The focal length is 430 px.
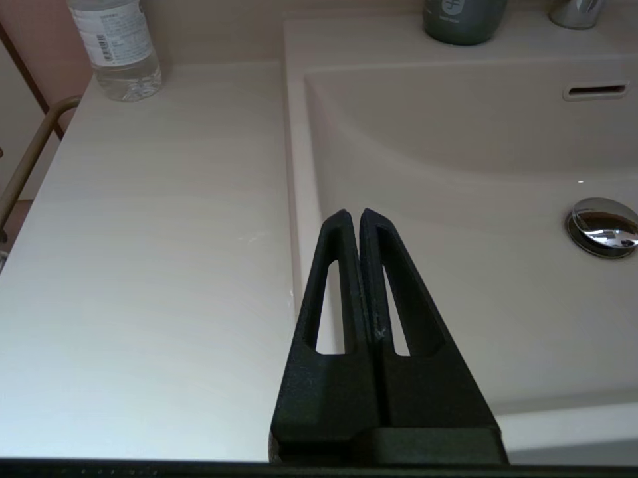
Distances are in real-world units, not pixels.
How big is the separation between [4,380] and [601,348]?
437 millimetres

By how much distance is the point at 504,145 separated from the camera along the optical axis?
45.8 cm

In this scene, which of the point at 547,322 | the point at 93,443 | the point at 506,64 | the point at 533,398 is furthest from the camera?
the point at 506,64

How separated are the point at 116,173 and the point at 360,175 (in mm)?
229

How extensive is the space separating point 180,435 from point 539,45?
0.463 m

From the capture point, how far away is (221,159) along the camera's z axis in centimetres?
40.6

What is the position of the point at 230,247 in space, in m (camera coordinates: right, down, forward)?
(-0.070, 0.007, 0.340)

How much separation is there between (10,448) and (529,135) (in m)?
0.506

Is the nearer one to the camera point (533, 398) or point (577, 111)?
point (533, 398)

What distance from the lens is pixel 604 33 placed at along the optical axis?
1.435 feet

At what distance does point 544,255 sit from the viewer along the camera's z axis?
1.337 feet

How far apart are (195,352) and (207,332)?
1.6cm

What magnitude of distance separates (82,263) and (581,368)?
39.6 cm

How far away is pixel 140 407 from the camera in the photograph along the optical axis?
0.259 m

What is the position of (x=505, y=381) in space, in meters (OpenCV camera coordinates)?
(0.143, 0.109, 0.328)

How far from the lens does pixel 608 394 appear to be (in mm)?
322

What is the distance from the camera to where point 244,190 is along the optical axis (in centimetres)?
38.1

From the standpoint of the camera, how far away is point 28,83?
0.517 meters

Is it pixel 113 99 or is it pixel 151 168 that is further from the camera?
pixel 113 99

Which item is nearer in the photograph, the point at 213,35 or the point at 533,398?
the point at 533,398

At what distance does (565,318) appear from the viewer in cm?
36.4

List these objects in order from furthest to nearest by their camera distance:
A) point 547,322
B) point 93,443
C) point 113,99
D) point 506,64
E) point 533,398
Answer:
point 113,99 > point 506,64 > point 547,322 > point 533,398 > point 93,443

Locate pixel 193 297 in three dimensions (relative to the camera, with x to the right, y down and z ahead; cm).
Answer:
(-9.1, 4.3, 31.0)
